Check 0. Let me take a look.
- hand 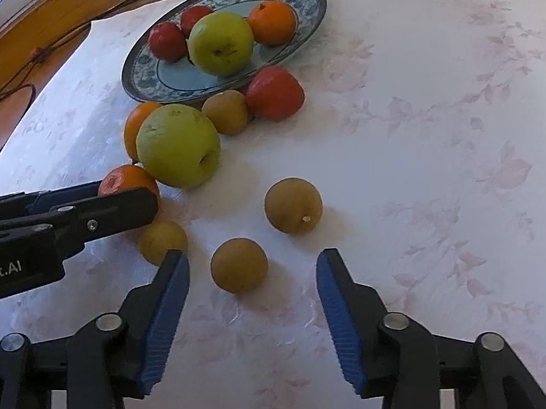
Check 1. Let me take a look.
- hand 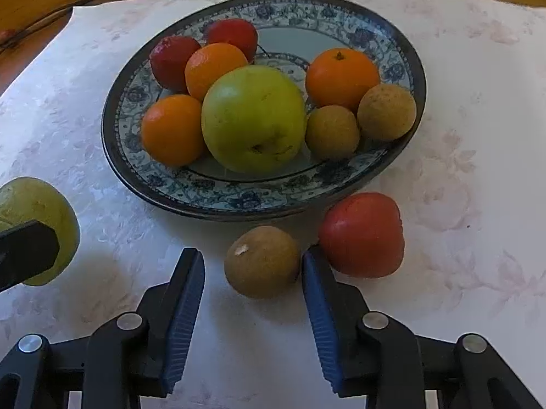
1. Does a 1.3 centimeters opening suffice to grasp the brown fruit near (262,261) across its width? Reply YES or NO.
NO
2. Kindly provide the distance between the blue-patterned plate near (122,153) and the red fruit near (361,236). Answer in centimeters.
12.0
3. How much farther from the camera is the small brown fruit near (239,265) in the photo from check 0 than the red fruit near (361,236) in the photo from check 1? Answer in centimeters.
2.8
